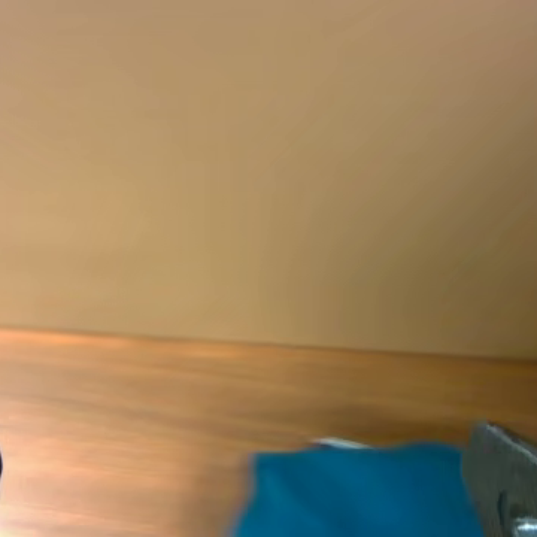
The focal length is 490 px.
Sideways adjustment for the blue garment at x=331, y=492?
[A] right: 6 cm
[B] left: 6 cm
[A] right: 6 cm
How far does the TCP still need to travel forward to reach the level of the blue garment?
[A] 11 cm
[B] 17 cm
[B] 17 cm
Looking at this wrist-camera photo, should the end effector go up or down to be pointed right at the blue garment?
[A] up
[B] down
[B] down
